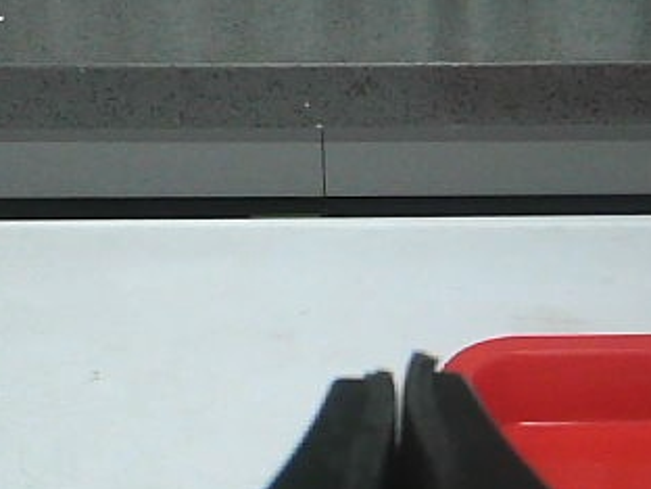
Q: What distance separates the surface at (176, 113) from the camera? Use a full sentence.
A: In this image, the depth of the surface at (176, 113) is roughly 61 cm.
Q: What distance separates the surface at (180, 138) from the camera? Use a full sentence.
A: In this image, the depth of the surface at (180, 138) is roughly 63 cm.
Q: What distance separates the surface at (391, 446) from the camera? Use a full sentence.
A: In this image, the depth of the surface at (391, 446) is roughly 10 cm.
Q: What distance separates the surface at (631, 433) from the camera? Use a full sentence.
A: In this image, the depth of the surface at (631, 433) is roughly 42 cm.
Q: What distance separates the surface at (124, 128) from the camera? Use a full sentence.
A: In this image, the depth of the surface at (124, 128) is roughly 62 cm.
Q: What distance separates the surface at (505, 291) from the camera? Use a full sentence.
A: In this image, the depth of the surface at (505, 291) is roughly 54 cm.
